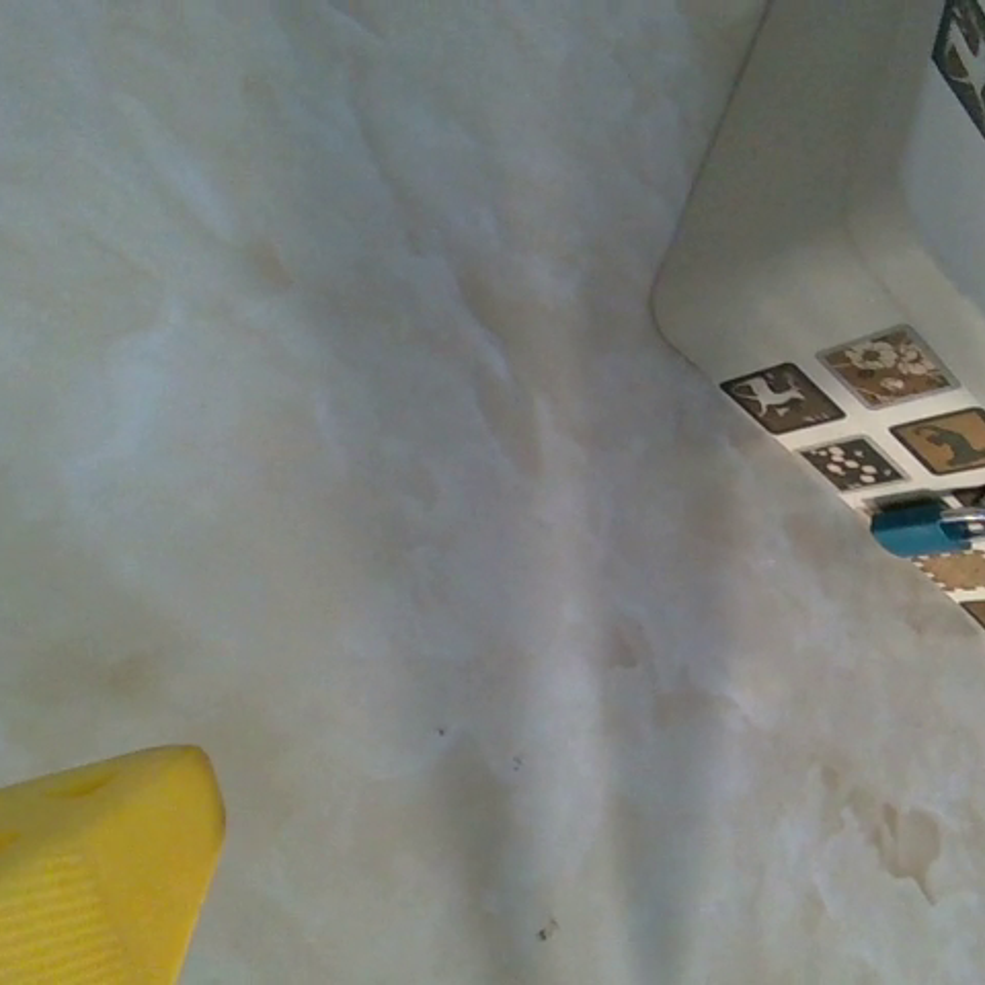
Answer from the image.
**Suppose a robot must pull the blue padlock at x=916, y=524, not push it, so it lines up with the image centre. Which side of the blue padlock at x=916, y=524 should the gripper hold, right or left?**
left

**Which way should the gripper move sideways to back away from the blue padlock at x=916, y=524, left or right, from the camera's view?**
left

